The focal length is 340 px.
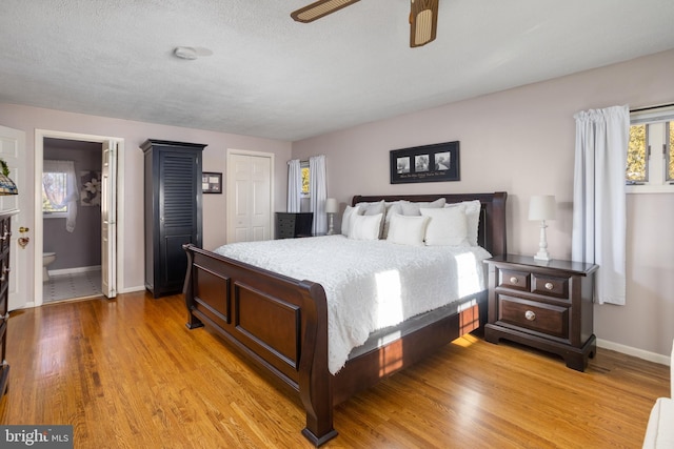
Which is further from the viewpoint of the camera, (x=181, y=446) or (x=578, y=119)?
(x=578, y=119)

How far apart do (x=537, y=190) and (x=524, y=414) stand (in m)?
2.10

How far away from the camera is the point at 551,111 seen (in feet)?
10.4

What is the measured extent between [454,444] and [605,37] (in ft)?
9.28

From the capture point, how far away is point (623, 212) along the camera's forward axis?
2717 millimetres

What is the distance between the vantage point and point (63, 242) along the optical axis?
6102 millimetres

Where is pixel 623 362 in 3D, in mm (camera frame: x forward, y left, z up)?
(2684, -2274, -1093)

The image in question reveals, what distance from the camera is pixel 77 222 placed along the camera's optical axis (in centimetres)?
623

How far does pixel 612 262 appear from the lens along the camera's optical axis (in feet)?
9.11

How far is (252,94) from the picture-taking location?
3553 millimetres

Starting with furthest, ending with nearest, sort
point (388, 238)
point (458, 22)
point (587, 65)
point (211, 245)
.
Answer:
point (211, 245) → point (388, 238) → point (587, 65) → point (458, 22)

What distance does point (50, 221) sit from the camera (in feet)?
19.7

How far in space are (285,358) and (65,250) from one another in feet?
20.1

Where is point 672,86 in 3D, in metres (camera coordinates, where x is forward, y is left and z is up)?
(2.58, -2.56, 1.05)

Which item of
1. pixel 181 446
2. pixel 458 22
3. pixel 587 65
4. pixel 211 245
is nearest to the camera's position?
pixel 181 446

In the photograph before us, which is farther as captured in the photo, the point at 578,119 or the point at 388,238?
the point at 388,238

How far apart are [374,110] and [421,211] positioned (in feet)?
4.89

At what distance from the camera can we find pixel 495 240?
3418mm

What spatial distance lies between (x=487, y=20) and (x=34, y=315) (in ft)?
16.8

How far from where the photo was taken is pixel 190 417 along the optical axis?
197 cm

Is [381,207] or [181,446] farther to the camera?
[381,207]

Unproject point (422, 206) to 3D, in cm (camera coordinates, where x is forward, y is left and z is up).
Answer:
(389, -99, 21)

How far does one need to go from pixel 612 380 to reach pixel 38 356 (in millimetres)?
4360
